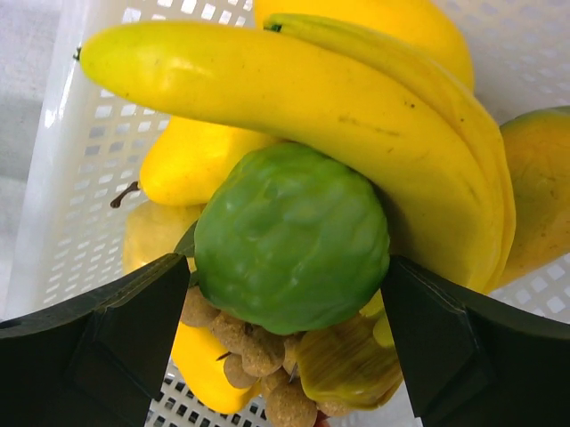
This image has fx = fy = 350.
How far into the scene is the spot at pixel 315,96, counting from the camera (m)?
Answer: 0.088m.
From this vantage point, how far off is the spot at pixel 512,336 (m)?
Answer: 0.063m.
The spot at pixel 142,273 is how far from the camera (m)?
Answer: 0.114m.
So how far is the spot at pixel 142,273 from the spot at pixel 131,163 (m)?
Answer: 0.090m.
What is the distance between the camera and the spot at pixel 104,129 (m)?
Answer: 0.156m.
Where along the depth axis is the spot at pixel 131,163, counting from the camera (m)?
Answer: 0.184m.
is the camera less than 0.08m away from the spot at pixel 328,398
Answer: No.
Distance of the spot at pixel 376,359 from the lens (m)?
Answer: 0.135m.
